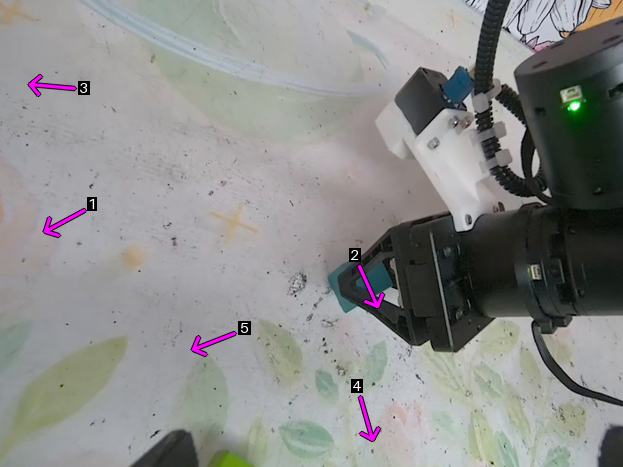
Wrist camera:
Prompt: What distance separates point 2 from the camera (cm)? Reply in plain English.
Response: It's 26.6 centimeters away.

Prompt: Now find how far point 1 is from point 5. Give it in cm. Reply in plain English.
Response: My estimate is 10.1 centimeters.

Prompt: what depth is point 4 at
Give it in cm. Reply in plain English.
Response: Point 4 sits about 28.7 centimeters away.

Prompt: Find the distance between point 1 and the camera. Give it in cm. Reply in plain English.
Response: Its depth is about 26.9 centimeters.

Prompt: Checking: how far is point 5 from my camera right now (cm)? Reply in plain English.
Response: The camera is 27.2 centimeters from point 5.

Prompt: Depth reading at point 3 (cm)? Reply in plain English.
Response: I'd estimate 29.7 centimeters.

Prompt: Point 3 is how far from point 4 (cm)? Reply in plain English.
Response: That's roughly 30.4 centimeters.

